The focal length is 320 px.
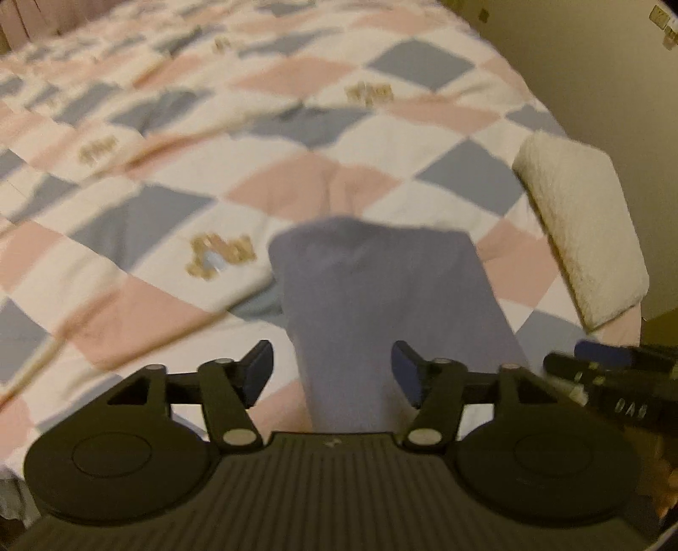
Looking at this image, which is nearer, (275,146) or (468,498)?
(468,498)

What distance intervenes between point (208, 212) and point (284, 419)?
23.6 centimetres

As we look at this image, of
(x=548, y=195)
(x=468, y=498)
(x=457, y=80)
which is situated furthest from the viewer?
(x=457, y=80)

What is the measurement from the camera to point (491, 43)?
138.9 centimetres

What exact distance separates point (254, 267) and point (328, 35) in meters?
0.49

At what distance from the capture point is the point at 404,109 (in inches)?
17.76

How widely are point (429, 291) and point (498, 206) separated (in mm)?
193

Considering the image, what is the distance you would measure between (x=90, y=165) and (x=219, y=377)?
0.50m

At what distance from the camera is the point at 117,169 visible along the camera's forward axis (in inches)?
14.98

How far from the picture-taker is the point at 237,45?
0.52m

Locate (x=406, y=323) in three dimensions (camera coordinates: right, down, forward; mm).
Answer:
(66, 47, 280)

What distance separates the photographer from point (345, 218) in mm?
306

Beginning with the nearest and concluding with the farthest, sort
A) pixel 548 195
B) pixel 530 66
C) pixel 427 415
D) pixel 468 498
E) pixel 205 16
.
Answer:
pixel 468 498 < pixel 427 415 < pixel 548 195 < pixel 205 16 < pixel 530 66

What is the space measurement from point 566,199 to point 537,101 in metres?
0.38

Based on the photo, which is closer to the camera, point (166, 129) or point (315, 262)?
point (315, 262)

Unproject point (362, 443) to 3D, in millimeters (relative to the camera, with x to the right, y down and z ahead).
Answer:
(6, 37, 61)

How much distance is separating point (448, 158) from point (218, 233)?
0.32 metres

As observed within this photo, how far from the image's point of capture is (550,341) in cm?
29.8

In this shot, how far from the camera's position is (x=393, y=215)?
0.37 metres

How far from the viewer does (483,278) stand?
0.30m

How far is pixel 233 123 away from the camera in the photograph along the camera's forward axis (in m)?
0.42

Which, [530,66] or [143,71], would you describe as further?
[530,66]

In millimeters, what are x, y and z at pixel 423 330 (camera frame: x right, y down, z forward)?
(81, 53, 279)
